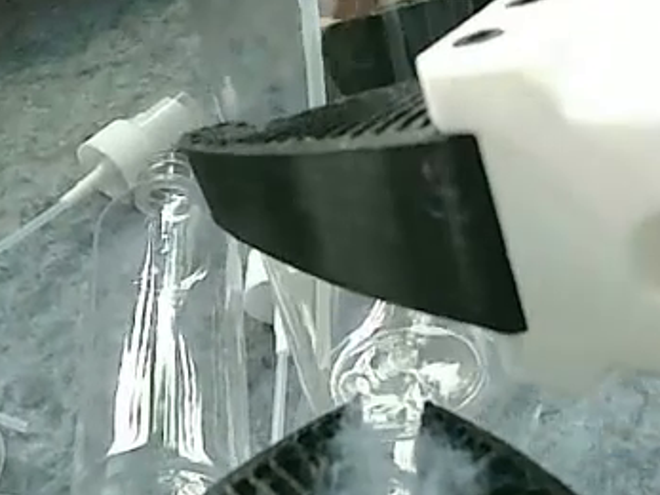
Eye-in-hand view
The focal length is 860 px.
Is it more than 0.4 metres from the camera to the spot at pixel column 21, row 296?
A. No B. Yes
A

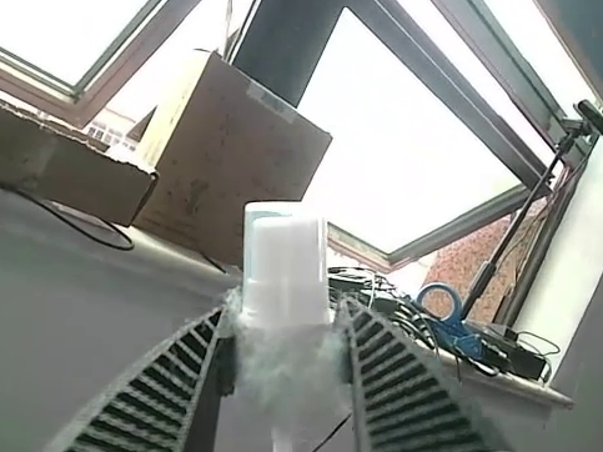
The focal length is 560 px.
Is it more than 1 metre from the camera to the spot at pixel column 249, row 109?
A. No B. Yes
A

